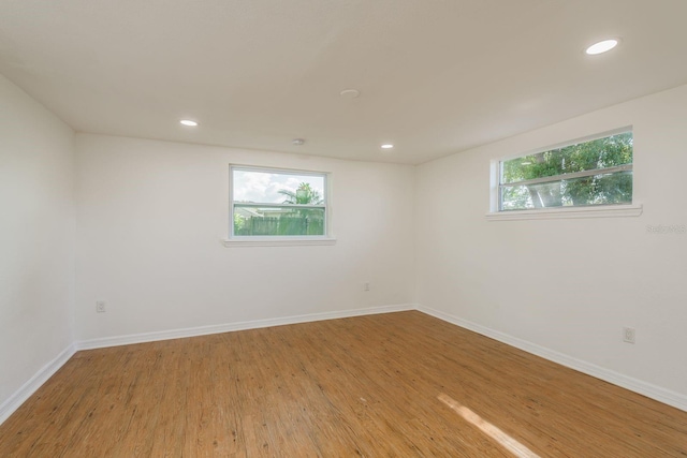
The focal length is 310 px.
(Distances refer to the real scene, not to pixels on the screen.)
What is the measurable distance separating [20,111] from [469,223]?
176 inches

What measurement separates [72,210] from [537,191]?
16.2ft

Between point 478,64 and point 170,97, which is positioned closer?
point 478,64

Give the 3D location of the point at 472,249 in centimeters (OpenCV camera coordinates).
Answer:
(167, 26, 401)

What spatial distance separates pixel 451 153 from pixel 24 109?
4344 millimetres

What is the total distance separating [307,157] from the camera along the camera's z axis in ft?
14.3

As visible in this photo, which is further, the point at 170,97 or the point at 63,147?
the point at 63,147

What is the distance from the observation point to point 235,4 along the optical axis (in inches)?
56.7

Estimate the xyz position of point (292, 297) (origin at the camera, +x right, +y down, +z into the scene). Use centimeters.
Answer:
(-70, 94, 426)

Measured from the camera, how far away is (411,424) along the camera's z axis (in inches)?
81.5

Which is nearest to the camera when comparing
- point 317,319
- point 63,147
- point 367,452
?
point 367,452

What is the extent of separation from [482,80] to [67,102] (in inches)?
128

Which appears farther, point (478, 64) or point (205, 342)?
point (205, 342)

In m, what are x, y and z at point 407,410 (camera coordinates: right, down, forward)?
(0.46, 1.30, 2.23)

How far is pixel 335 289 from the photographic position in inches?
178

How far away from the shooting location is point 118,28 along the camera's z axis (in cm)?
161

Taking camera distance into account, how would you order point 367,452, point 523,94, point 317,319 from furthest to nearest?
point 317,319, point 523,94, point 367,452

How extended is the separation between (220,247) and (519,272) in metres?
3.51

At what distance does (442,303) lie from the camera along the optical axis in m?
4.50

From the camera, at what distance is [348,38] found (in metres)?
1.69

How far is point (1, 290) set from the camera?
2121 millimetres

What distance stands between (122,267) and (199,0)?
312cm

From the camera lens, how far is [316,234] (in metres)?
4.54
